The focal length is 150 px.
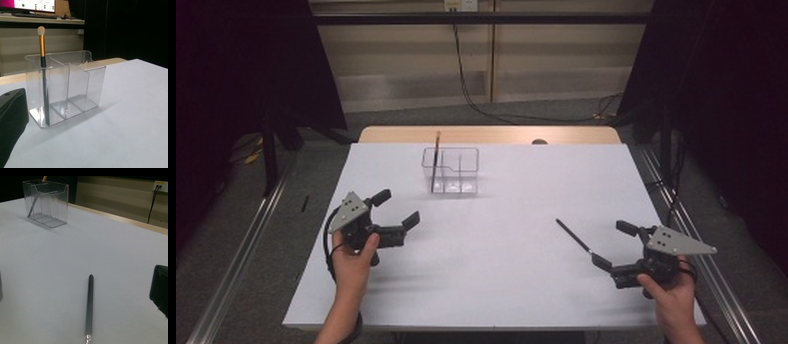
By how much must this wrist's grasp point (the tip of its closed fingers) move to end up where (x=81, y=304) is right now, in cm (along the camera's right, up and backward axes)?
(0.4, -5.2, -8.9)

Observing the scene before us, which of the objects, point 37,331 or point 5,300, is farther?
point 5,300

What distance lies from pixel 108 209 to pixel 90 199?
23.1 centimetres

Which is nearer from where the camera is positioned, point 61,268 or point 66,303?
point 66,303

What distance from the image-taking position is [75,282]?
235 millimetres

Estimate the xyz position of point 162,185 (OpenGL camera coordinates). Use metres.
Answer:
(0.618, 0.594, -1.308)

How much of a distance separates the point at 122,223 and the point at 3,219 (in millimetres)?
353

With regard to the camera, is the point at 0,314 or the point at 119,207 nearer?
the point at 0,314

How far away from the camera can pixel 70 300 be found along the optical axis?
8.07 inches

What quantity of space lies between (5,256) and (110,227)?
280 millimetres

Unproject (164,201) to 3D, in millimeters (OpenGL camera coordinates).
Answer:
(658, 483, -1360)

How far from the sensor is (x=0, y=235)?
0.34m

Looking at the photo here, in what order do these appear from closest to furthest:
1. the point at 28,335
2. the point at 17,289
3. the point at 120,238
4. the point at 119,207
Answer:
the point at 28,335 < the point at 17,289 < the point at 120,238 < the point at 119,207

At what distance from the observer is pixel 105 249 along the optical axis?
1.071 feet

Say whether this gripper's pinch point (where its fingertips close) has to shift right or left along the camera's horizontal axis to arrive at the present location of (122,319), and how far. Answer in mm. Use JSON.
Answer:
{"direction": "right", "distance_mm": 54}

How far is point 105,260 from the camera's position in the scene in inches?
11.50

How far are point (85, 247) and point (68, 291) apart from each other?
0.13 metres

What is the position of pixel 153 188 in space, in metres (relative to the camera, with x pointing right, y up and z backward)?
(0.570, 0.597, -1.354)

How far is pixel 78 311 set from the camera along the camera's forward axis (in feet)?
0.63

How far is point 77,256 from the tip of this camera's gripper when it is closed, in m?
0.18

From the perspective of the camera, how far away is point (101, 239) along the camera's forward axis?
1.193ft

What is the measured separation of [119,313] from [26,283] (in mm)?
138

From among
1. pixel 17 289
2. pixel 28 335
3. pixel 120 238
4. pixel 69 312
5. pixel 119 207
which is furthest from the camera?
pixel 119 207

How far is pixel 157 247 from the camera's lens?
13.68 inches

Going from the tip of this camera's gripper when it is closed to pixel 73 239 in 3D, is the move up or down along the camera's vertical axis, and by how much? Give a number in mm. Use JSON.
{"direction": "up", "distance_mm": 52}

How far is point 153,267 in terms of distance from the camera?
0.938 feet

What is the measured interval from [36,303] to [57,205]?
0.882 feet
